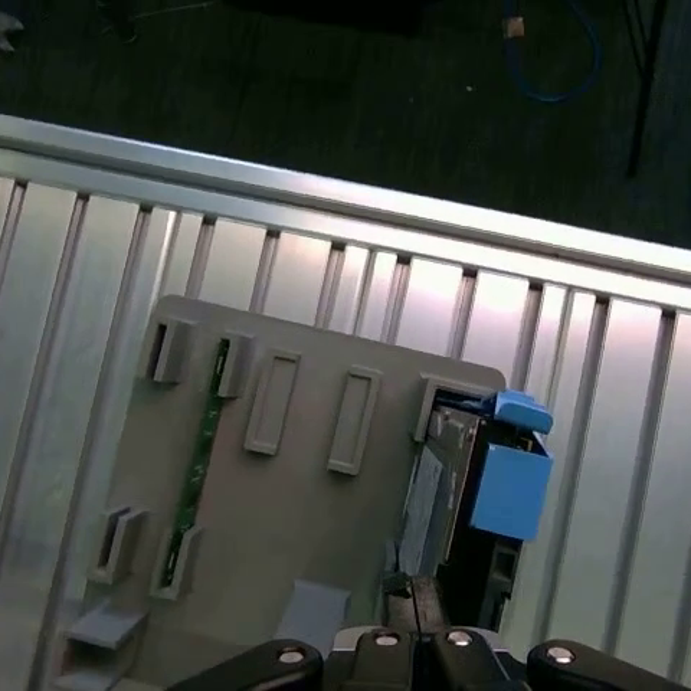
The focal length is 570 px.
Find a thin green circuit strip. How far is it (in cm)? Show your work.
Position in the image: (187, 510)
Endpoints: (168, 585), (228, 340)
Size in pixels = sqrt((228 - 168)^2 + (585 - 340)^2) = 252 px
Real size ≈ 13.4 cm
Depth = focal length * real size / size in pixels = 570 * 13.4 / 252 = 30.3 cm
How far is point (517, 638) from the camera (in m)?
0.322
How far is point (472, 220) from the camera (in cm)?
33.4
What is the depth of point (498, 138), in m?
1.147
